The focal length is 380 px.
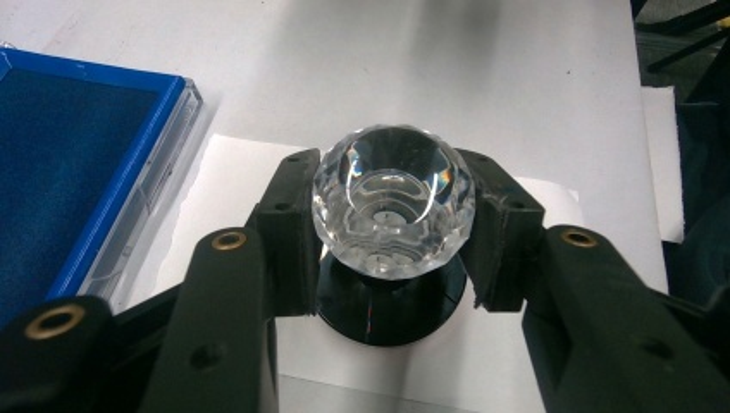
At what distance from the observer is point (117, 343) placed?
62 millimetres

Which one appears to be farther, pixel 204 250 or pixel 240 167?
pixel 240 167

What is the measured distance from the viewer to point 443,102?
0.539 ft

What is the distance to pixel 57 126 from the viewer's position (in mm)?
142

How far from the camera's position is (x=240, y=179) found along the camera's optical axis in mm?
148

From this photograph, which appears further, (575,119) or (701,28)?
(701,28)

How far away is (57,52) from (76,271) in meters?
0.125

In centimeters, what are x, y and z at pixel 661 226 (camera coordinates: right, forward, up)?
(15.6, 19.5, -1.0)

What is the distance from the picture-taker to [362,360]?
0.396 feet

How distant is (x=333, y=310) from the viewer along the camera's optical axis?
0.110 meters

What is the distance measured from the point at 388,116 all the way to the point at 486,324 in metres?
0.092

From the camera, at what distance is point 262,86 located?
168 millimetres

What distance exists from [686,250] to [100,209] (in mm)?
259

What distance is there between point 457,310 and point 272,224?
0.249 ft

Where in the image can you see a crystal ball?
(393, 202)

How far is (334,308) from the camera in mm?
110

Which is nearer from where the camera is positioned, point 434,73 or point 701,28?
point 434,73

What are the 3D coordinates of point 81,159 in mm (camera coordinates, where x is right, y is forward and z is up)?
(-104, 136, 18)
